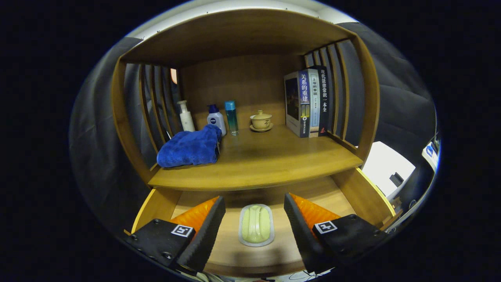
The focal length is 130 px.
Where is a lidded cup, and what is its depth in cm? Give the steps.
Position in the image: (261, 120)
Edges: (250, 121), (271, 121)
Size in the image = 271 - 250 = 21 px
True size ~ 7.4 cm
Depth = focal length * true size / size in the image = 130 * 7.4 / 21 = 45.8 cm
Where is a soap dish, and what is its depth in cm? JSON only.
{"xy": [256, 225], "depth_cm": 22.5}
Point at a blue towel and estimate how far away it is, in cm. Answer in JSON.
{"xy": [190, 148], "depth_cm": 27.1}
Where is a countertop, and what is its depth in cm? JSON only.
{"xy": [270, 160], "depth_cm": 29.0}
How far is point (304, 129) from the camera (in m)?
0.38
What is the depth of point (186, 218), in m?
0.08
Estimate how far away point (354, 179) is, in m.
0.24
